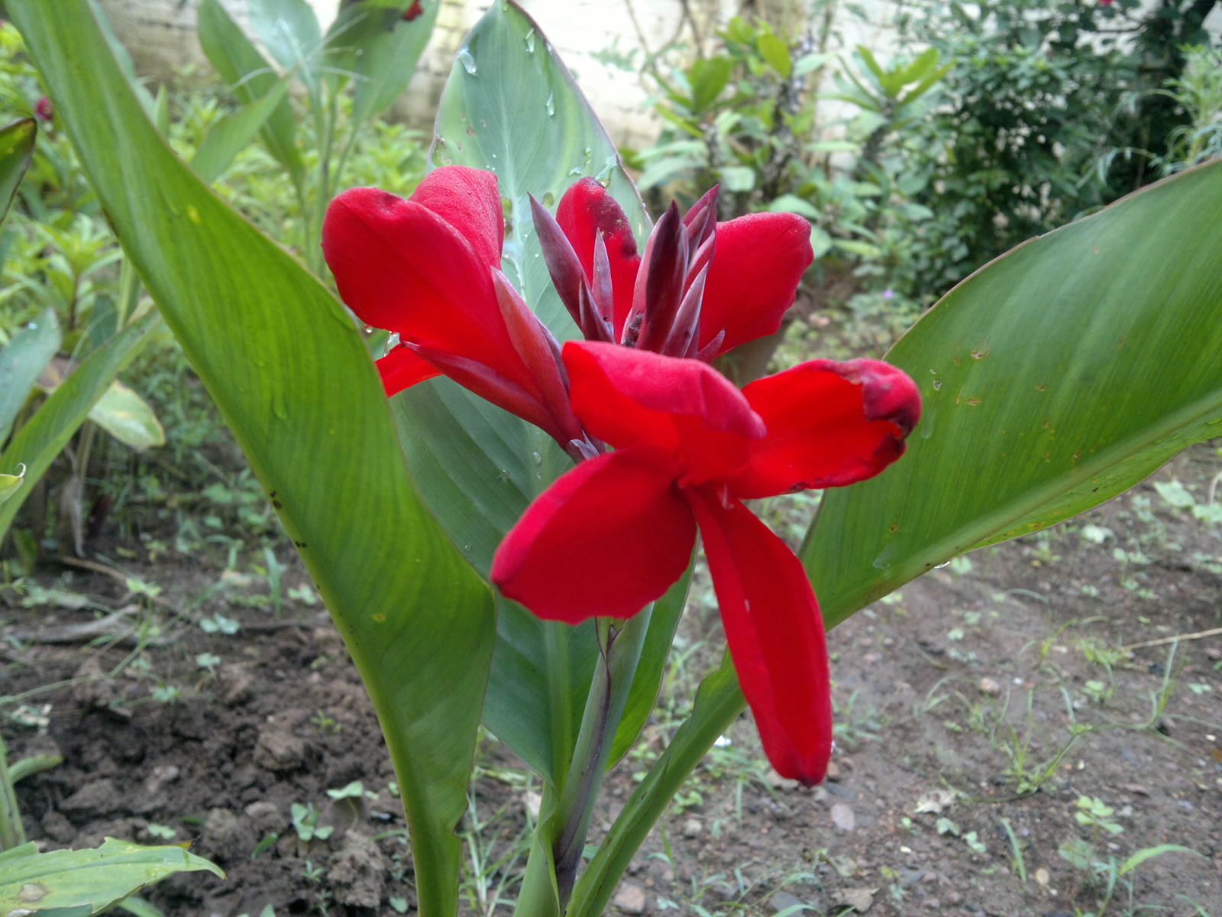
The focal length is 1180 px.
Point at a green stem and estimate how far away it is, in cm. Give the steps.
Position in the image: (596, 743)
Endpoints: (561, 906), (632, 617)
Size in the image = sqrt((632 - 561)**2 + (906 - 617)**2) = 298 px
True size ~ 7.2 cm
Distance = focal length * true size / size in the image = 1180 * 7.2 / 298 = 28.5 cm
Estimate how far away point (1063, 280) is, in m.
0.28
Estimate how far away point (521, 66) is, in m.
0.37
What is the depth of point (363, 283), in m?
0.24
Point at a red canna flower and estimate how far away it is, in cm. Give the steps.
Position in the image: (708, 489)
Endpoints: (653, 354), (806, 782)
Size in the image = sqrt((806 - 653)**2 + (782 - 354)**2) = 455 px
True size ~ 8.6 cm
Distance = focal length * true size / size in the image = 1180 * 8.6 / 455 = 22.3 cm
